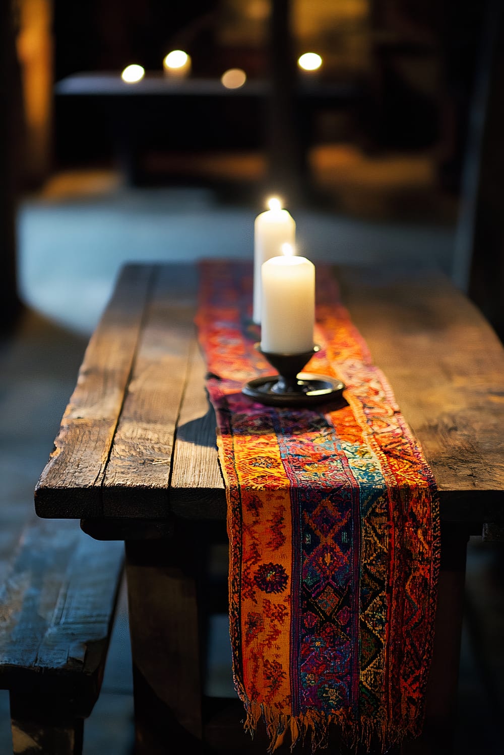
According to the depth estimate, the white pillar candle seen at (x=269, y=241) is 2.35 m from the camera.
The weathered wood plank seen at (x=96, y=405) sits 2.14 m from the camera.
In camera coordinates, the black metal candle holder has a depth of 2.14 m.
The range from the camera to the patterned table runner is 1.87 m.
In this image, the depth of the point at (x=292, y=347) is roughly 2.07 m.
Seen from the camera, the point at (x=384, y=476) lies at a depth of 1.87 m.
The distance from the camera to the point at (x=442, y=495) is 1.84 m.
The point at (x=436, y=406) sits 2.13 m from the camera.
